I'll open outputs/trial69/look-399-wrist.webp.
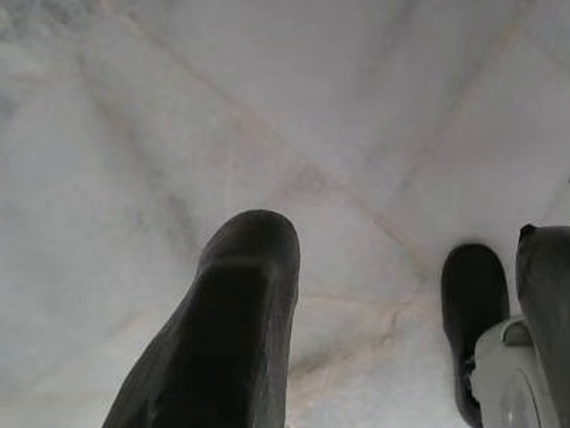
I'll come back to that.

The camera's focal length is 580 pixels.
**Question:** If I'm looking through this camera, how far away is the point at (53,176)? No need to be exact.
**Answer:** 74 centimetres

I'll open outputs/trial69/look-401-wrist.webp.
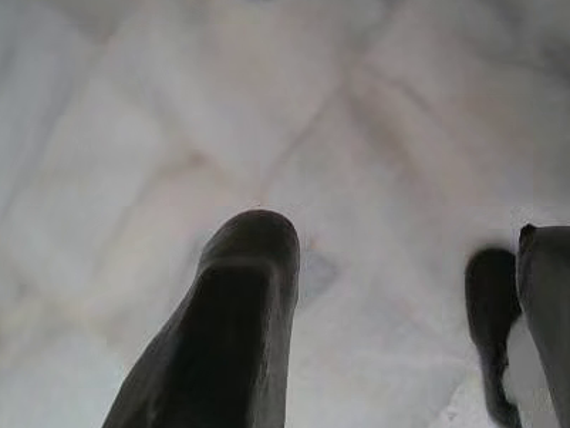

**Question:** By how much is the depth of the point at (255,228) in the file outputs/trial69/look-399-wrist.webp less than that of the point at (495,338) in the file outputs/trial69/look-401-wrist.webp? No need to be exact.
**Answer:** 48 centimetres

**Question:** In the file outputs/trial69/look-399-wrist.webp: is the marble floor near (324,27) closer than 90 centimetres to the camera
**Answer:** yes

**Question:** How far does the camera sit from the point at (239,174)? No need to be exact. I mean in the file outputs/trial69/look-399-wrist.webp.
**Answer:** 69 centimetres

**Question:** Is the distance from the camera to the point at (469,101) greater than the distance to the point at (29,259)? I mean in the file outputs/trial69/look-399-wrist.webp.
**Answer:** no

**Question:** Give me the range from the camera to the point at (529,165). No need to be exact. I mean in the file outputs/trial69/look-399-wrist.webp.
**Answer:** 63 centimetres

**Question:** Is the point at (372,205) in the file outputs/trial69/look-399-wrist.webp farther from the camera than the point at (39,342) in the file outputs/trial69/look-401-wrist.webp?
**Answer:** no

